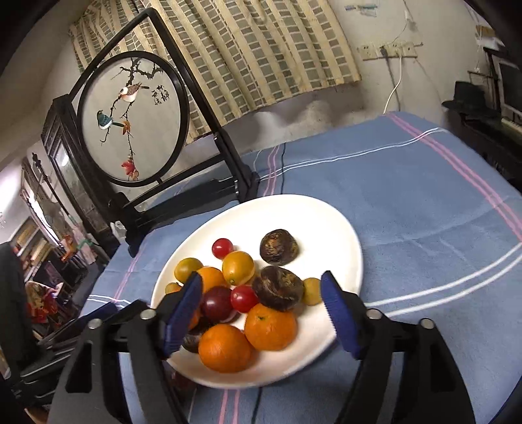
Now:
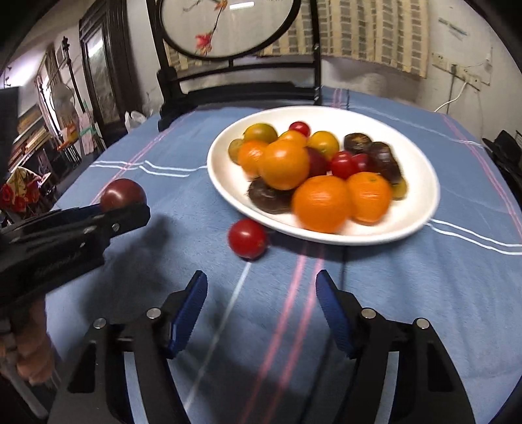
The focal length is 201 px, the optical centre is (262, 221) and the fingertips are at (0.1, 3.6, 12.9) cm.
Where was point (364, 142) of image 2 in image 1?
[275, 245]
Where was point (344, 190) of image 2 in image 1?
[237, 337]
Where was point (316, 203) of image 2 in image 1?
[211, 361]
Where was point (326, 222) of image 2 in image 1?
[230, 369]
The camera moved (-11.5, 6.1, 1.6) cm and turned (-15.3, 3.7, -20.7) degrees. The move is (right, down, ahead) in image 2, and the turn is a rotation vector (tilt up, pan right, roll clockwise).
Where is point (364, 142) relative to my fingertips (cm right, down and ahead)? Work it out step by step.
Match in image 1: (275, 245)
Lens distortion: too large to triangulate
Depth ≈ 20.0 cm
Right of the camera ≈ 11.9 cm
Down from the camera ≈ -9.3 cm
From the fingertips = (right, down, depth) - fingertips = (11.9, -9.3, 20.0) - (0.1, 3.6, 12.9) = (11.8, -12.9, 7.1) cm
If I closed now, would that point be between the fingertips? no
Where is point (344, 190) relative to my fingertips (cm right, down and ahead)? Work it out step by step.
Match in image 1: (237, 337)
Lens distortion: too large to triangulate
Depth ≈ 13.1 cm
Right of the camera ≈ 5.8 cm
Down from the camera ≈ -2.2 cm
From the fingertips = (right, down, depth) - fingertips = (5.8, -2.2, 13.1) - (0.1, 3.6, 12.9) = (5.7, -5.8, 0.2) cm
If I closed now, would that point be between the fingertips? no
